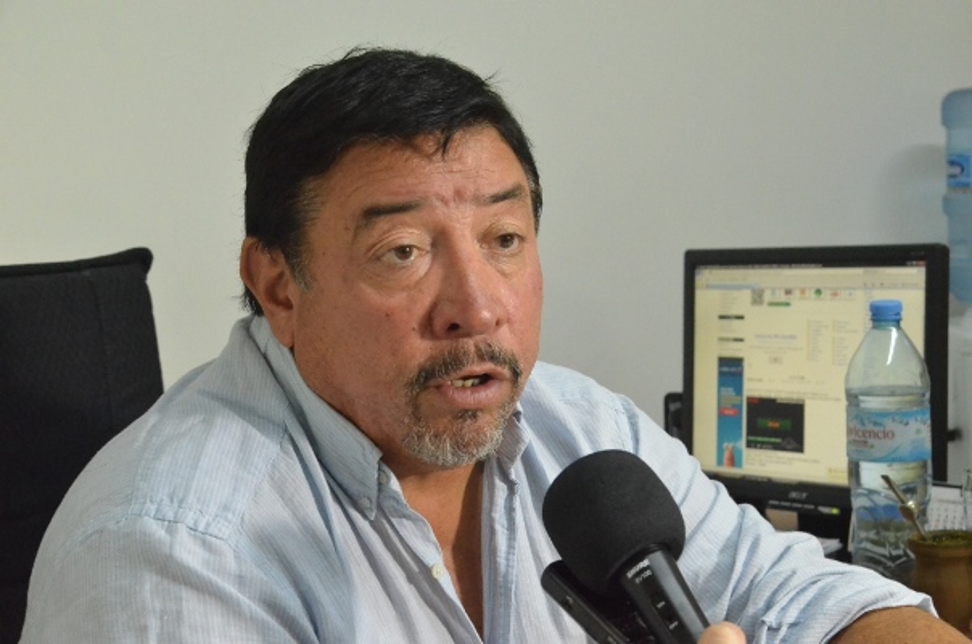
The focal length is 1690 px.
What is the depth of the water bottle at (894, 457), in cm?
169.0
